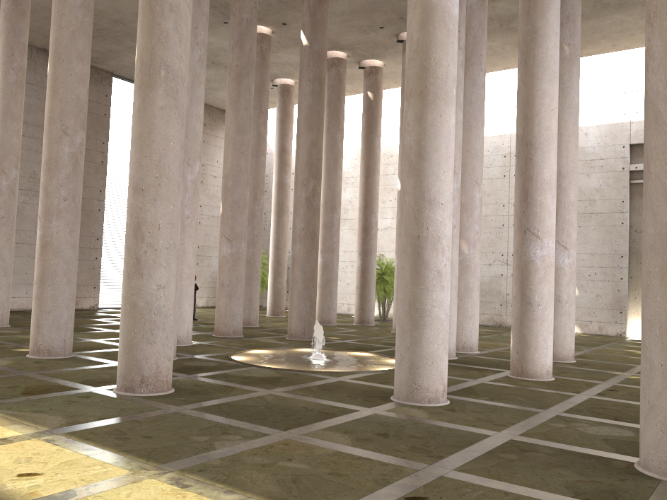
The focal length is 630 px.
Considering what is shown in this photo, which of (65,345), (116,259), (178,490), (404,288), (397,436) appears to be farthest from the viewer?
(116,259)

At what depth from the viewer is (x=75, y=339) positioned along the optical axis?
15647mm

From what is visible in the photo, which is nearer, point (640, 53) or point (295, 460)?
point (295, 460)

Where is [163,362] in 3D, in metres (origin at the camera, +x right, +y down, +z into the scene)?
(-2.49, 1.65, 9.17)

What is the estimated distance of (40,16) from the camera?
71.3ft

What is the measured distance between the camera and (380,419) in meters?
8.13

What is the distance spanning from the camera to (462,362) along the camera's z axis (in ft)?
47.1

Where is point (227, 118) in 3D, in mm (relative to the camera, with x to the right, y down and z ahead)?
(-3079, -3817, 18114)

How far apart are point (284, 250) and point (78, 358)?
15.5 meters

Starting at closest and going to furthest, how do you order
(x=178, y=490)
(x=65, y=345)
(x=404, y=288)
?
(x=178, y=490)
(x=404, y=288)
(x=65, y=345)

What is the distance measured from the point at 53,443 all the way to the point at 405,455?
3608 millimetres

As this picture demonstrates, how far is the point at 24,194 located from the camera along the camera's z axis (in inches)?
963

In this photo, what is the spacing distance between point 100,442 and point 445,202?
5.71 metres

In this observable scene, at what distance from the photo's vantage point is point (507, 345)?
742 inches

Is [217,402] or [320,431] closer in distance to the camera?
[320,431]

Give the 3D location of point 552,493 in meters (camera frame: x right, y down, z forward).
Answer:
(1.91, 2.13, 5.54)

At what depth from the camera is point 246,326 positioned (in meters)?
21.4

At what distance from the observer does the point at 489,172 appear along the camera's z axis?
89.4 ft

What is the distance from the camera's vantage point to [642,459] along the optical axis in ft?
20.9

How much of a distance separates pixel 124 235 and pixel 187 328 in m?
14.8

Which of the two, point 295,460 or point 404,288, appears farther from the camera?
point 404,288

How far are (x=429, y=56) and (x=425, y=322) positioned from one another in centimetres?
399

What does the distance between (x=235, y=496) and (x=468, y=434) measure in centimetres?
343
